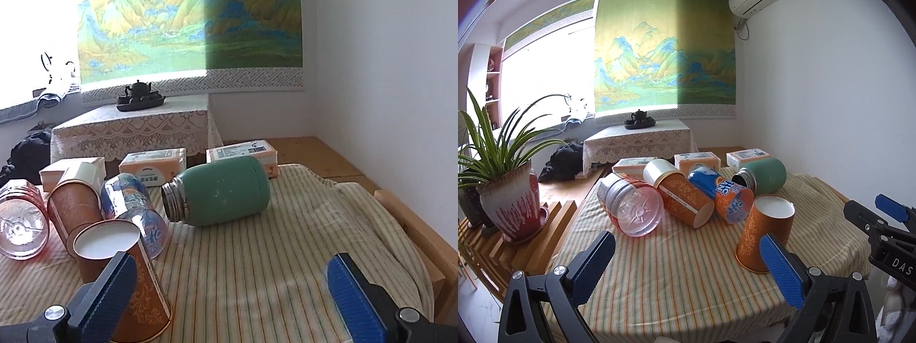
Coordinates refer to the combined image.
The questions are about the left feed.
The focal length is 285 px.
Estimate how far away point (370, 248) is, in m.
0.278
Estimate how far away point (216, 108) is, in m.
1.785
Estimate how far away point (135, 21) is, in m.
1.517
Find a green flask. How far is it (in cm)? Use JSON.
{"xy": [221, 197], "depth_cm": 32.2}
